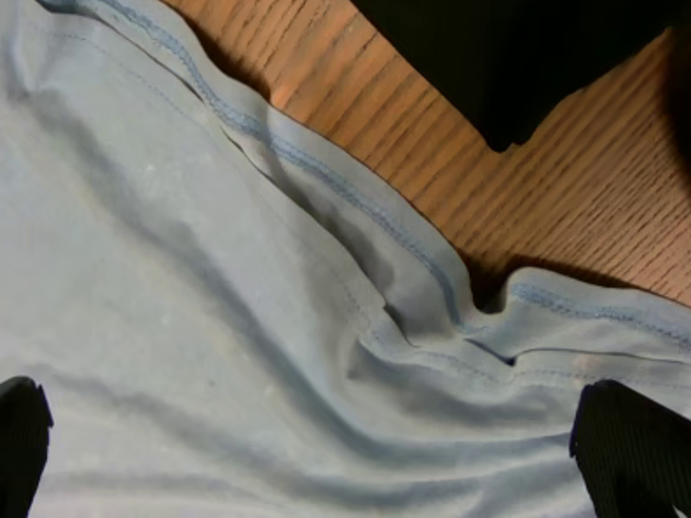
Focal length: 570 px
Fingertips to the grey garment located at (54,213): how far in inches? 7.2
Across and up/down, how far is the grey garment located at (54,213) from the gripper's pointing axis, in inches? left 4.3 / down 1.3
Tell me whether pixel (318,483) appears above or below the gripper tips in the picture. below
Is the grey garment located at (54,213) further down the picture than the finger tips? no
